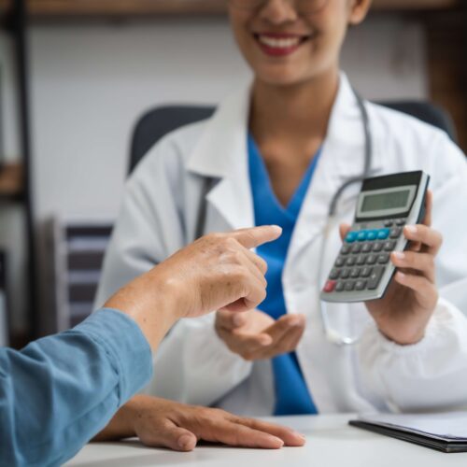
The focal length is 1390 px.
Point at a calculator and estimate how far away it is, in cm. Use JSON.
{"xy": [376, 236], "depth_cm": 183.3}
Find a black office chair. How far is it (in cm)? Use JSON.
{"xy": [192, 115], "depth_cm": 247.0}
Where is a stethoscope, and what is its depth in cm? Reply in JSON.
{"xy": [328, 228], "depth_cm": 212.5}
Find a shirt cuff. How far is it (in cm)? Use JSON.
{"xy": [121, 348], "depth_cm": 143.7}
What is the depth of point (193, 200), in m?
2.214
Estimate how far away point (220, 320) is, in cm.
197.1
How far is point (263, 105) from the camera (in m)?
2.311
